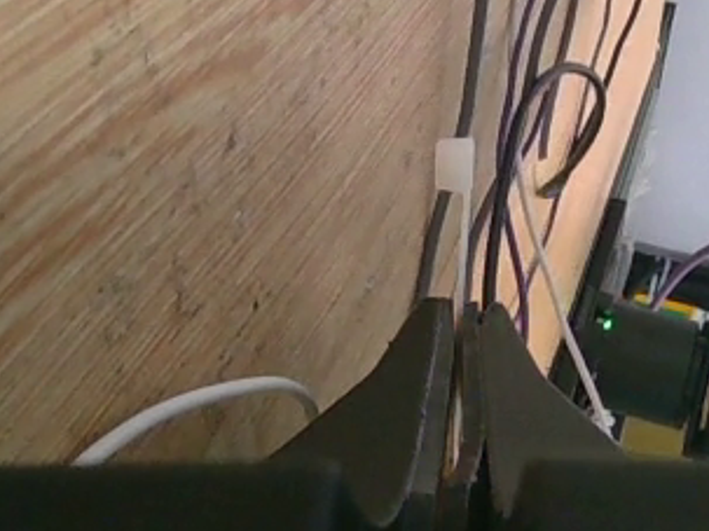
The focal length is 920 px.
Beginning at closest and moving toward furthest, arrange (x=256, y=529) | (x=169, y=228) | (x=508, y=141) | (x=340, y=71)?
1. (x=256, y=529)
2. (x=169, y=228)
3. (x=340, y=71)
4. (x=508, y=141)

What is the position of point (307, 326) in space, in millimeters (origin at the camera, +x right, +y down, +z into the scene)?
(-7, 9, 143)

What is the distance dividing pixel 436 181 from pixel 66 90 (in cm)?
11.9

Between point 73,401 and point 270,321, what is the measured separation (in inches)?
1.63

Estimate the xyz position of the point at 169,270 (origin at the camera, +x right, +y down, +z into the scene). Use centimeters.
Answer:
(-2.0, 0.0, 10.1)

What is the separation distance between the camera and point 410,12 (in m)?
0.15

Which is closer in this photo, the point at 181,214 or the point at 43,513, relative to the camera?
the point at 43,513

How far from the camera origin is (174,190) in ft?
0.32

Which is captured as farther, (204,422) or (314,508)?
(204,422)

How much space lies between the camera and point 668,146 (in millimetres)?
763

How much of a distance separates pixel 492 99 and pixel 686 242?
26.30 inches

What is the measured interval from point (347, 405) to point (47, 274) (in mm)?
33

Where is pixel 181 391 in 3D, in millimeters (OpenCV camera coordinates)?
(-20, 15, 111)

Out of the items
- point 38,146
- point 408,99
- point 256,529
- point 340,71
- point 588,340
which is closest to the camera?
point 256,529

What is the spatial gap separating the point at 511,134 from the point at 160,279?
14.7cm

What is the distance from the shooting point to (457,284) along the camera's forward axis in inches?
8.93

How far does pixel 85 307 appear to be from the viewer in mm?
89

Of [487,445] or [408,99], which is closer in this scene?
[487,445]

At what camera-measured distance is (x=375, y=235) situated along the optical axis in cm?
16.3

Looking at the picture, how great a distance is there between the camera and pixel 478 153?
0.717 ft

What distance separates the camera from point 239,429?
0.425ft

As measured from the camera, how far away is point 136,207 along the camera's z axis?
0.09 m

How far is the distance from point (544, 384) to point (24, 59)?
63 mm
